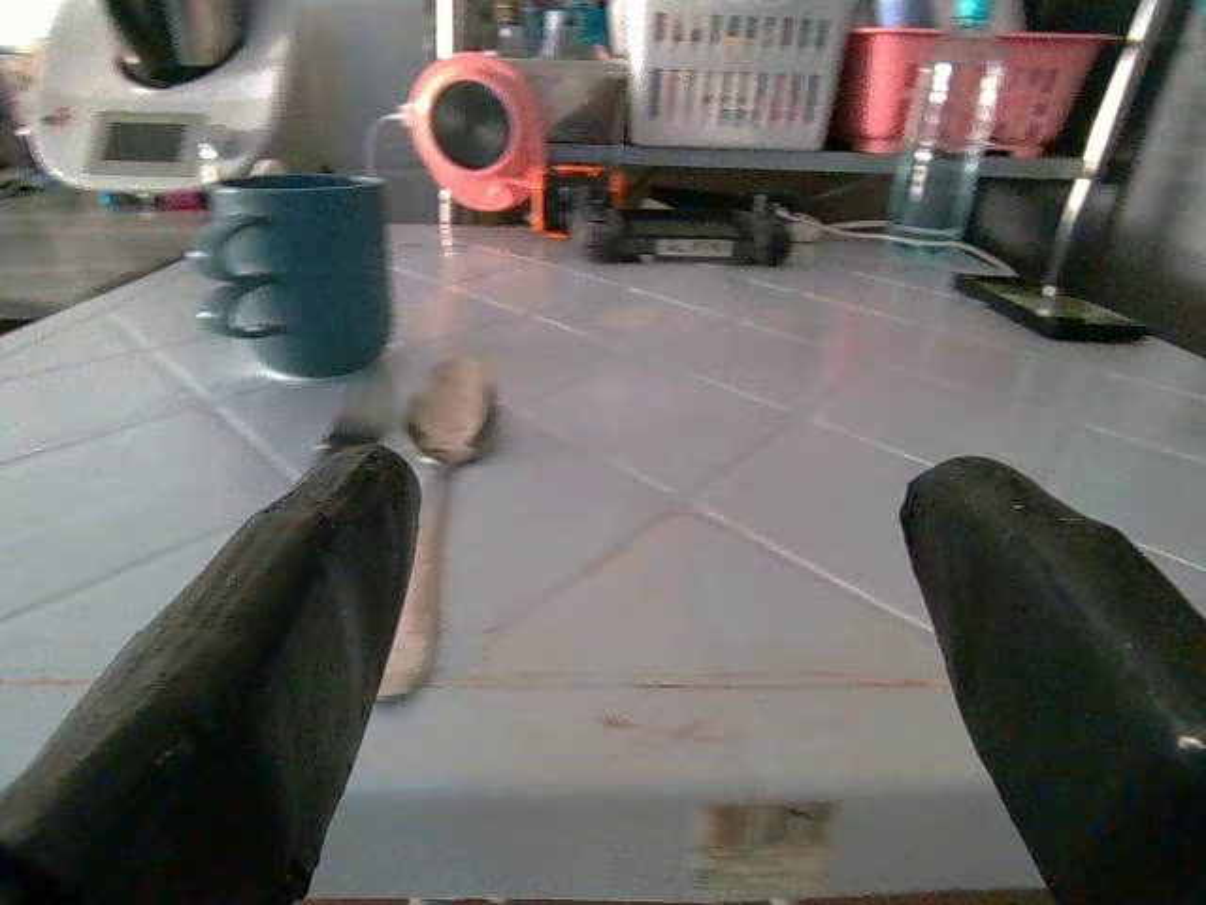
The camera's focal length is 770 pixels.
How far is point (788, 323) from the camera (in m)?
0.535
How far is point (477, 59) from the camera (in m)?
0.768
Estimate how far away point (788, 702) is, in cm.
20.1
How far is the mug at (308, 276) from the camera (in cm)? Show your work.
True span ~ 8.3 cm
Endpoints: (206, 276), (389, 276)
Span in the image = 389 - 206 = 183 px
Depth = focal length * true span / span in the image = 770 * 8.3 / 183 = 34.9 cm
